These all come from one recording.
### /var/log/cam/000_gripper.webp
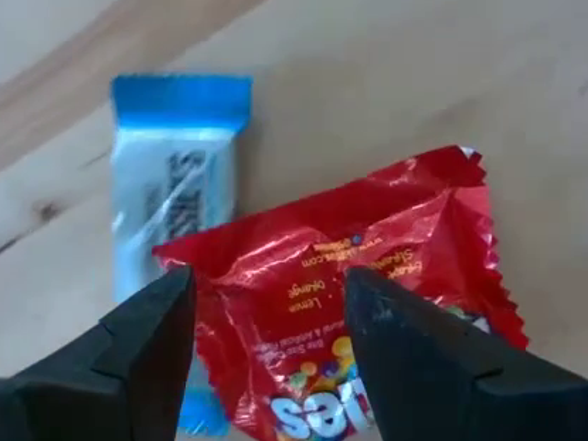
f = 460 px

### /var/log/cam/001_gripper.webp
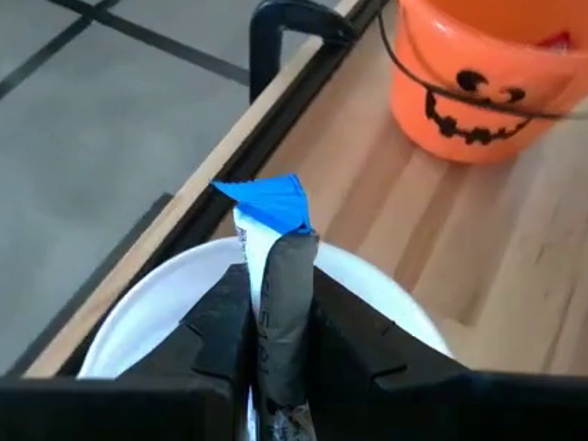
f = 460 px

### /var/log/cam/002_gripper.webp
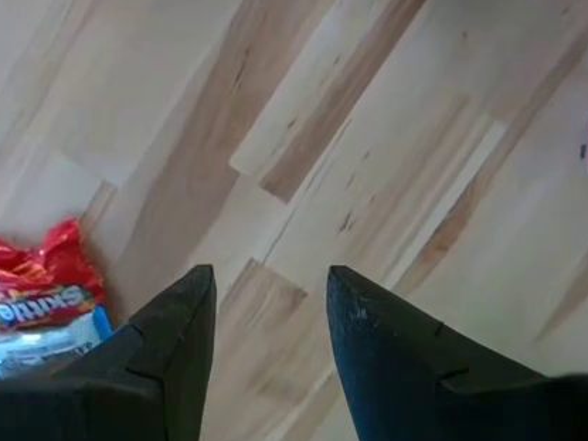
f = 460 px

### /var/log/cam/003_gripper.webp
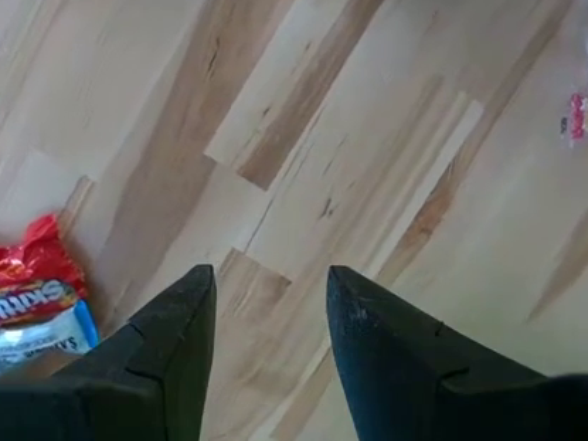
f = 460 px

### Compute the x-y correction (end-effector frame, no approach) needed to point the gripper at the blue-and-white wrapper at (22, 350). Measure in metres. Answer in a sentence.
The planar move that aligns the end effector with the blue-and-white wrapper at (22, 350) is 0.135 meters to the left and 0.113 meters down.

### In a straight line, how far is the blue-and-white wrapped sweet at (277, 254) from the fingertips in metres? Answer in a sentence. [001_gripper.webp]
Measured from the fingertips, the blue-and-white wrapped sweet at (277, 254) is 0.031 meters away.

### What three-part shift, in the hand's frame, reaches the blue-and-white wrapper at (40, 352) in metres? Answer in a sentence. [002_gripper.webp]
Along the gripper's own axes, the blue-and-white wrapper at (40, 352) is offset from the fingertips by 0.123 meters to the left, 0.114 meters down and 0.125 meters forward.

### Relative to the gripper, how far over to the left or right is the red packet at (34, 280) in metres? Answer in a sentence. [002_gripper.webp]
The sideways correction needed to align the end effector with the red packet at (34, 280) is 0.122 meters to the left.

